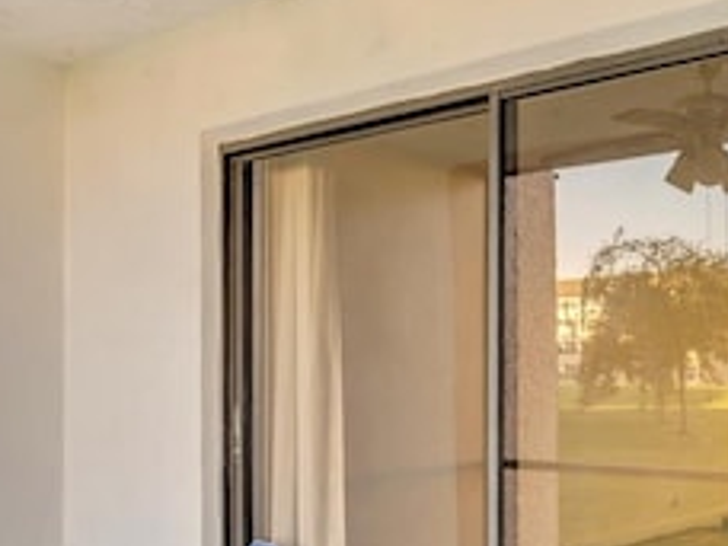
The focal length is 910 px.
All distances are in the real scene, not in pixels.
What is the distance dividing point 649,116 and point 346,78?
90 cm

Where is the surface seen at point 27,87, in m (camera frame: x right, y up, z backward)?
(-1.19, 0.66, -3.93)

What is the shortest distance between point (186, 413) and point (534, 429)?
1.27 m

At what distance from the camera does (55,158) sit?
399 centimetres

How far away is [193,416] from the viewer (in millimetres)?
3303

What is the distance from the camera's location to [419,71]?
2630 mm

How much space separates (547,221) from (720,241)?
626 millimetres

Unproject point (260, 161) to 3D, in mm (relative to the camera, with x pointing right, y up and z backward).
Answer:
(-314, 365, -3374)

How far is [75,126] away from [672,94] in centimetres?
246

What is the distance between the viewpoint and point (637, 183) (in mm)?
2821

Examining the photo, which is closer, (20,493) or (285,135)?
(285,135)

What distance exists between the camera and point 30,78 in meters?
3.94

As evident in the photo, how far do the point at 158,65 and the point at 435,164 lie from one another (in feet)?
3.60

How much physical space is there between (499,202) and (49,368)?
6.96 ft

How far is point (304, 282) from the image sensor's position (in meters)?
3.40

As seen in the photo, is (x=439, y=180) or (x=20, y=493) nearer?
(x=439, y=180)

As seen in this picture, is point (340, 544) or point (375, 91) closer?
point (375, 91)

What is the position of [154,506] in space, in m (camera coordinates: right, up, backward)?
(-0.70, -0.84, -3.43)

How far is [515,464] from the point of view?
2533mm

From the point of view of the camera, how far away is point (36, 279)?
12.7 feet

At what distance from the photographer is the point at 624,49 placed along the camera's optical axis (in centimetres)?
219
